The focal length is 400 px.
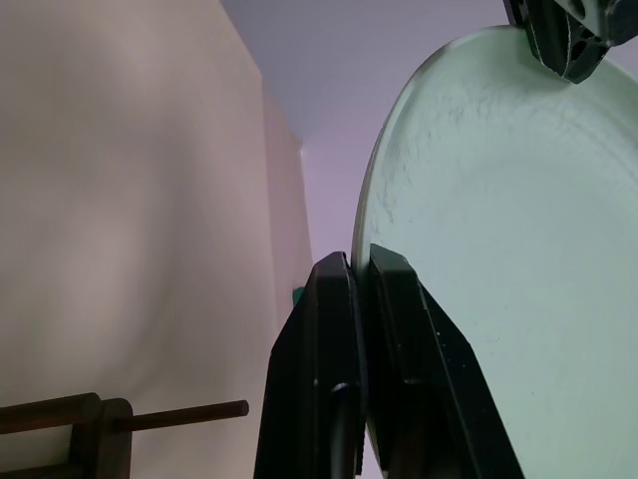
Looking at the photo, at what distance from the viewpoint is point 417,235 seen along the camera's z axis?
119 mm

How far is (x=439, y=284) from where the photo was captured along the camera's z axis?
0.120 m

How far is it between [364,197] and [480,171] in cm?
6.7

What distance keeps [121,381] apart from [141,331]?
0.037 m

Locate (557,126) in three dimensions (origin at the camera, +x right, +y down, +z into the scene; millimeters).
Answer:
(101, -46, 161)

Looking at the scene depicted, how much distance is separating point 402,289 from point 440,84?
83 mm

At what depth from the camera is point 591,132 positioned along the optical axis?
6.63 inches

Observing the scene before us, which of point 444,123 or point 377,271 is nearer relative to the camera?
point 377,271

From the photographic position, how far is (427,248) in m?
0.121

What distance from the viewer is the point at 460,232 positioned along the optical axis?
13.1cm

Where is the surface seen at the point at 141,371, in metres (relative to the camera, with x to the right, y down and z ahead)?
(-0.115, 0.089, 0.261)

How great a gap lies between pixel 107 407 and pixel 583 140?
269 mm

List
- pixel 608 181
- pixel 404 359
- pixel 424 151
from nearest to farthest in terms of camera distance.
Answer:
pixel 404 359, pixel 424 151, pixel 608 181

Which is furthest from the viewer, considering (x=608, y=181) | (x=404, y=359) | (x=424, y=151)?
(x=608, y=181)

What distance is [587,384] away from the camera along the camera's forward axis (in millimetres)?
136

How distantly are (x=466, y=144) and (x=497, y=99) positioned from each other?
0.025 m

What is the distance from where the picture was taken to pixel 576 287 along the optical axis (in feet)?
0.487

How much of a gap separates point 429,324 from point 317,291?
0.81 inches

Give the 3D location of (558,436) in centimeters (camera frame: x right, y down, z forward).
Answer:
(7.9, 6.4, 12.6)

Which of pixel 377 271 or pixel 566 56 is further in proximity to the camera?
pixel 566 56

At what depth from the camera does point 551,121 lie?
0.160 m

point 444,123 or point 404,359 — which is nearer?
point 404,359

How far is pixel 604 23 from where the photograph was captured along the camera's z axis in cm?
13.1
